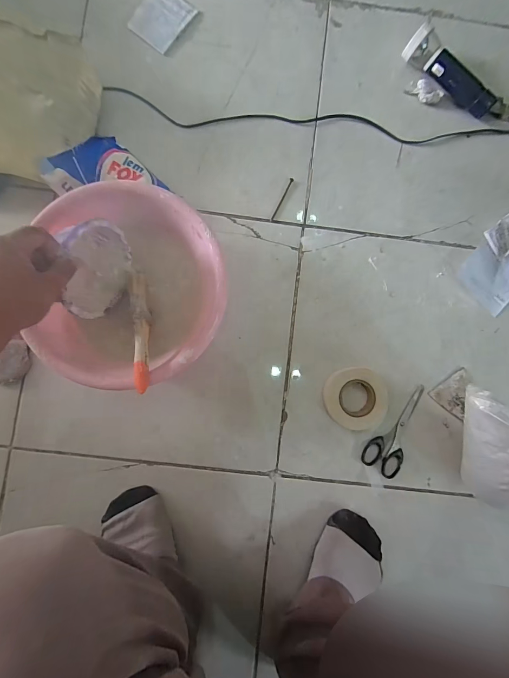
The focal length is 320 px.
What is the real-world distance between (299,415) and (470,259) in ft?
1.25

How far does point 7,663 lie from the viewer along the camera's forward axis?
0.371ft

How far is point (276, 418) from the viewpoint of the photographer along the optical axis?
1.668ft

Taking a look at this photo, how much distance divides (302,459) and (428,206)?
1.513ft

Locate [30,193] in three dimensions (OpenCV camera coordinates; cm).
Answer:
(-37.5, -24.3, 52.5)

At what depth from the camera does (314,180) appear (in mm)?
527

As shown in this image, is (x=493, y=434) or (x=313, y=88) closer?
(x=493, y=434)

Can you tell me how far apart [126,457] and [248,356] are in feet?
0.79

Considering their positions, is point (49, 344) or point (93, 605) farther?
point (49, 344)

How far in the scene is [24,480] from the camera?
1.581ft

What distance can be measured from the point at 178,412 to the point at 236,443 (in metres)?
0.10

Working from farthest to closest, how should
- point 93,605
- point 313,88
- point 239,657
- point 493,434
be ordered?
point 313,88 > point 239,657 > point 493,434 > point 93,605

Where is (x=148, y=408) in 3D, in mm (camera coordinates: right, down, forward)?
(-161, 106, 482)

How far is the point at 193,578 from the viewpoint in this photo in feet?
1.59

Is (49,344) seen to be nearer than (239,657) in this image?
Yes

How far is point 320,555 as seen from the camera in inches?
18.88

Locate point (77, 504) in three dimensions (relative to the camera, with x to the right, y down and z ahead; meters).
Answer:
(-0.263, 0.244, 0.473)

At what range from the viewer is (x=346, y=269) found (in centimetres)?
52.2

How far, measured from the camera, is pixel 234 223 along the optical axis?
51.5 centimetres

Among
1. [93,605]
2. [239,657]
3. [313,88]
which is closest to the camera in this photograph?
[93,605]

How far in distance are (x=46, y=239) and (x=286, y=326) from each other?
33.7cm

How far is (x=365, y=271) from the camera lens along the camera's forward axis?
0.52 meters

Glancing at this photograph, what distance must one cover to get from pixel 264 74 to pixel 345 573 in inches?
30.98
